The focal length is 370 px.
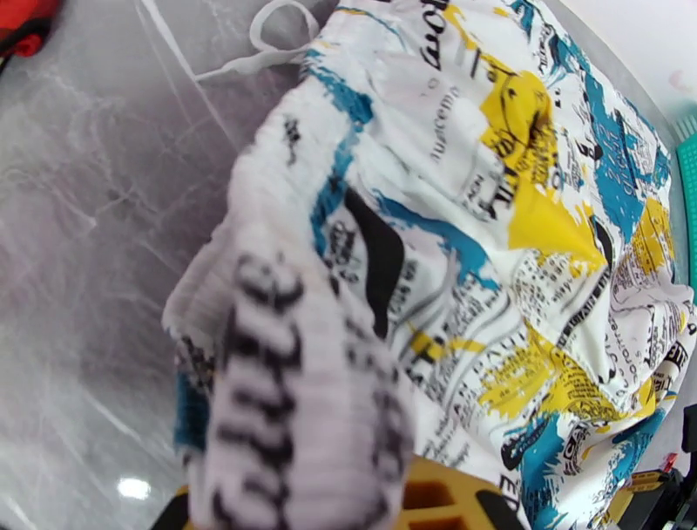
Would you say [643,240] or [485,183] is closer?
[485,183]

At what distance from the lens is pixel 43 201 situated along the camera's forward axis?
0.108 m

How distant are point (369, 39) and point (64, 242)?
0.482ft

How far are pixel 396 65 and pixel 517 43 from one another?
6.1 cm

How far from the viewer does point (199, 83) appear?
0.436ft

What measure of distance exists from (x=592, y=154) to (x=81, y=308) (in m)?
0.319

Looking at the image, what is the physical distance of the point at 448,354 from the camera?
5.22 inches

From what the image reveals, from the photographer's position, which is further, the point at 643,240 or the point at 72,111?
the point at 643,240

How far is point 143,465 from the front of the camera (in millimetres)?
117

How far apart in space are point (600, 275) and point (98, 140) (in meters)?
0.231

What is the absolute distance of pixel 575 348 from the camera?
15.1cm

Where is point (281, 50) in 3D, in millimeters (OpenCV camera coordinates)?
(-27, -104, 146)

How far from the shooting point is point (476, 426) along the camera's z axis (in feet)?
0.478

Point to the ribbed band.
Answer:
(296,409)

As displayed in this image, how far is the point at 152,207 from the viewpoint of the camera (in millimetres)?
126

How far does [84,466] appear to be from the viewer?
10.7 cm

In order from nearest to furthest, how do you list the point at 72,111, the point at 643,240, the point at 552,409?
1. the point at 72,111
2. the point at 552,409
3. the point at 643,240

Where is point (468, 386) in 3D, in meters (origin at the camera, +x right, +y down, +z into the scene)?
(0.053, 0.046, 0.139)
